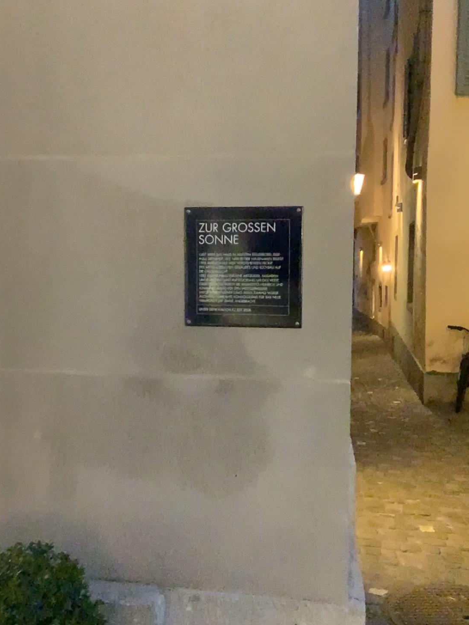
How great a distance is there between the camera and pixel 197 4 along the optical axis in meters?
1.58

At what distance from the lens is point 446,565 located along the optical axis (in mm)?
3425

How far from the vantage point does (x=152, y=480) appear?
1685 millimetres

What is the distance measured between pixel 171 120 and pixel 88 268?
41 cm

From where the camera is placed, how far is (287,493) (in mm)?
1612

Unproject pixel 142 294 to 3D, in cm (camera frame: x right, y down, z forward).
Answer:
(-22, -4, 165)

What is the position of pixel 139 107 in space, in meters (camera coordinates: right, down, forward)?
(-0.22, -0.48, 1.63)

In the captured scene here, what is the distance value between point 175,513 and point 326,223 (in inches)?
31.1

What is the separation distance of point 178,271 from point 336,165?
444mm

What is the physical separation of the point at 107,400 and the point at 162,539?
1.21ft

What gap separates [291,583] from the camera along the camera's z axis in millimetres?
1627

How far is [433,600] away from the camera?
300 centimetres

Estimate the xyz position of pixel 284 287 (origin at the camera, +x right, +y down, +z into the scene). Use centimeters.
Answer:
(12, -6, 158)

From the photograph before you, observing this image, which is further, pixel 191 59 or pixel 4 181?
pixel 4 181

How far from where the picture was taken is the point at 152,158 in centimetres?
163

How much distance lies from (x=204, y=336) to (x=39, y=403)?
46 cm

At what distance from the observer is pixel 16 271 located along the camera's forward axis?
1.72 m

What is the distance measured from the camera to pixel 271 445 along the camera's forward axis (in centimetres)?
162

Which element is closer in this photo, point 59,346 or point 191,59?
point 191,59

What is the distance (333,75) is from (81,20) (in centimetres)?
61
